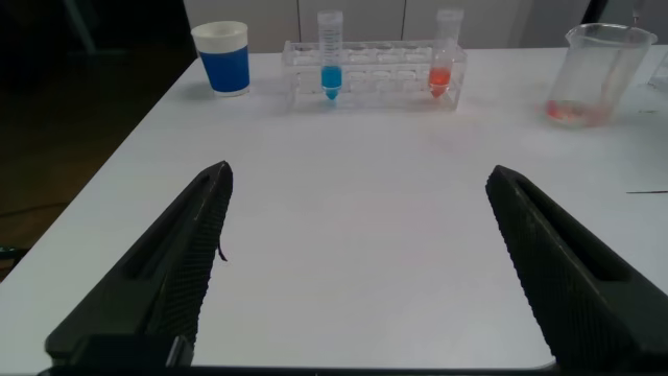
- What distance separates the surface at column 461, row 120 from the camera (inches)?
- 17.5 in.
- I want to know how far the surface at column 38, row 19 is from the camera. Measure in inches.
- 102.0 in.
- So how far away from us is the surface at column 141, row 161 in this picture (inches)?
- 15.3 in.
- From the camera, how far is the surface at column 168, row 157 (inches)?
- 15.6 in.
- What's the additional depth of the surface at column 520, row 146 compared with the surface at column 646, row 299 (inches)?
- 12.8 in.
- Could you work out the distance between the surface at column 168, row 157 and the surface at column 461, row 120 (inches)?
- 14.6 in.
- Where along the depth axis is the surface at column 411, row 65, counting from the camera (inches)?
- 17.3 in.
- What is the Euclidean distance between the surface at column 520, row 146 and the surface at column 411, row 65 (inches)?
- 6.6 in.
